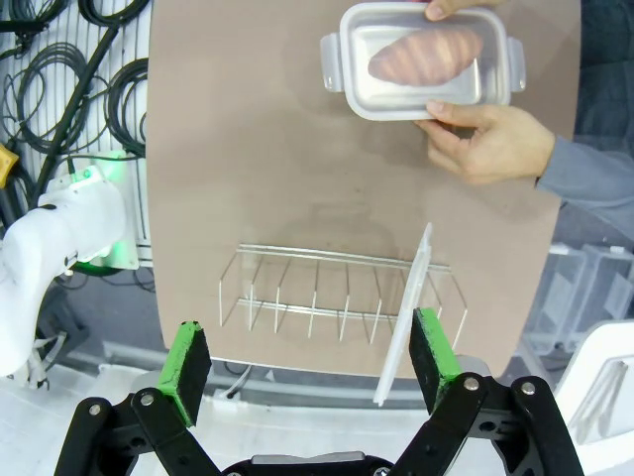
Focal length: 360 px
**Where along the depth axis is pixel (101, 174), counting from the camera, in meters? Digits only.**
0.609

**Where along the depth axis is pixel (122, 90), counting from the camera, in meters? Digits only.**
0.568

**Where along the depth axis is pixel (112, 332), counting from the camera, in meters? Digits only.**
1.893

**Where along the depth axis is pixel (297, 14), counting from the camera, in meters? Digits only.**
0.398

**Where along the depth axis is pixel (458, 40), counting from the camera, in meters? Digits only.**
0.348

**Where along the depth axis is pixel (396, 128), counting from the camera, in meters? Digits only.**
0.433

